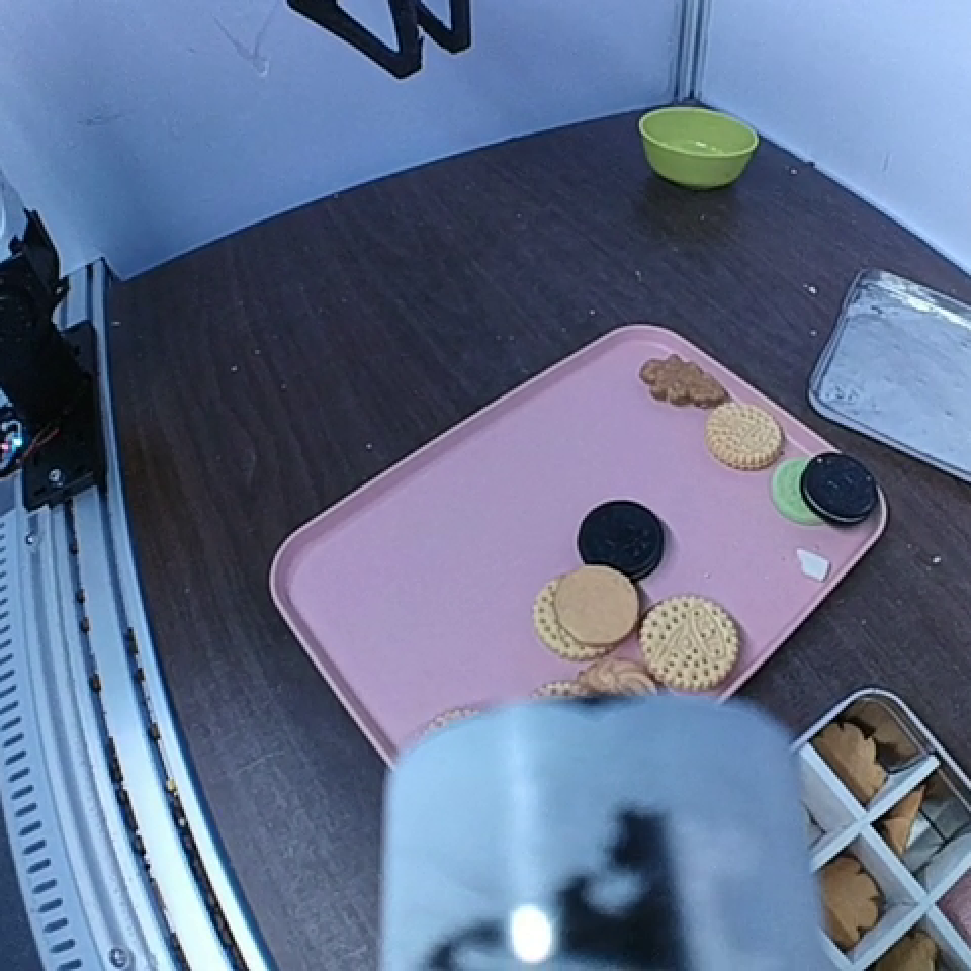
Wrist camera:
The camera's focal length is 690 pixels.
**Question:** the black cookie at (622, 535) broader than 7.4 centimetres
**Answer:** No.

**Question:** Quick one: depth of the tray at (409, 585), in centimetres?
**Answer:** About 35.3 centimetres.

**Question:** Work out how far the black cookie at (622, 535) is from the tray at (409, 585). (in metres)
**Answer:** About 0.116 metres.

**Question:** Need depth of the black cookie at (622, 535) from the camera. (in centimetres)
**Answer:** About 36.3 centimetres.

